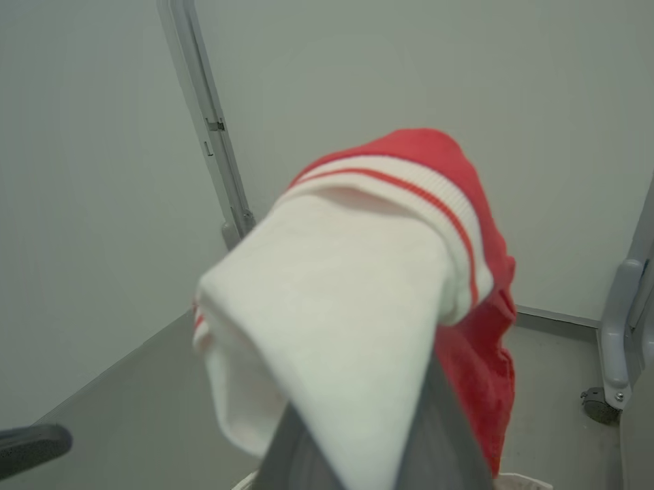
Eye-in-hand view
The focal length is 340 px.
### Estimate the real-world distance between point (602, 395) and point (251, 152).
A. 10.1 inches B. 37.8 inches C. 19.5 inches
B

### Estimate the real-world distance between point (507, 173) and point (628, 299).
A. 6.5 inches B. 3.1 inches C. 13.4 inches
C

### Estimate the real-world distance between point (94, 439) and point (1, 358).
A. 17.3 inches B. 30.9 inches C. 9.7 inches D. 5.4 inches
C

### Work out how far point (94, 439) is from the camera's viewpoint.
A. 15.3 inches B. 28.6 inches C. 53.3 inches D. 8.2 inches
B

